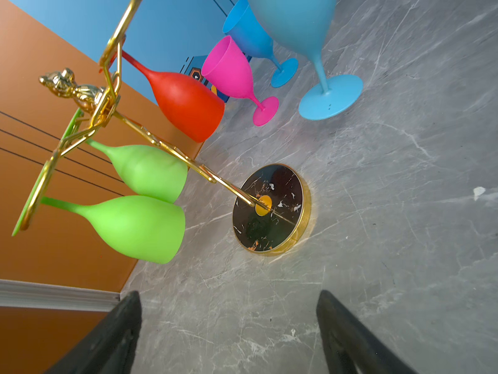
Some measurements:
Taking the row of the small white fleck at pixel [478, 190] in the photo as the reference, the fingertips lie below it.
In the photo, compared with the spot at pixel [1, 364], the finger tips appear higher.
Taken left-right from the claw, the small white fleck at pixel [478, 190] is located 25 centimeters to the right.
